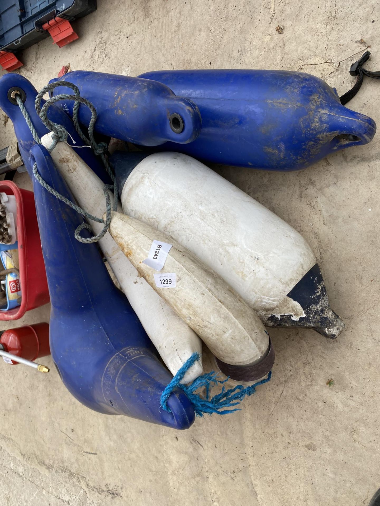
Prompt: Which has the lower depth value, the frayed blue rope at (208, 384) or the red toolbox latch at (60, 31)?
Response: That would be the frayed blue rope.

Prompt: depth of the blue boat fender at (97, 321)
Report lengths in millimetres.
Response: About 1048 millimetres from the camera.

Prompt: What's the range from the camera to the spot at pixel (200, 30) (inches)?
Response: I'd estimate 47.6 inches.

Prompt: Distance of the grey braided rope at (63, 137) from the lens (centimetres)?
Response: The depth is 99.9 centimetres.

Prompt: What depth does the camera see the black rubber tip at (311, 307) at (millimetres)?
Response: The depth is 945 millimetres.

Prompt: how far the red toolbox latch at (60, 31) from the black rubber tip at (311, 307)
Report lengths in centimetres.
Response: Straight line: 95.8 centimetres.

